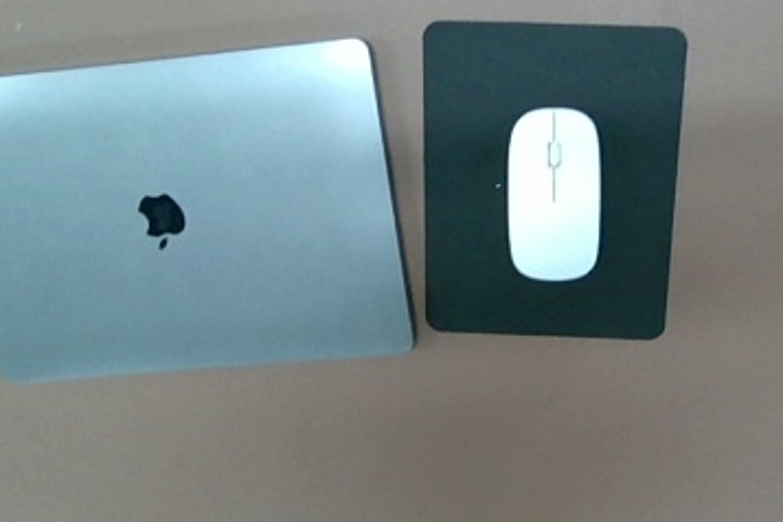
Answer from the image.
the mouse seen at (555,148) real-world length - 4.5 in
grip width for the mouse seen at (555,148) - 2.3 in
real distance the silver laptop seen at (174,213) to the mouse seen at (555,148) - 10.1 in
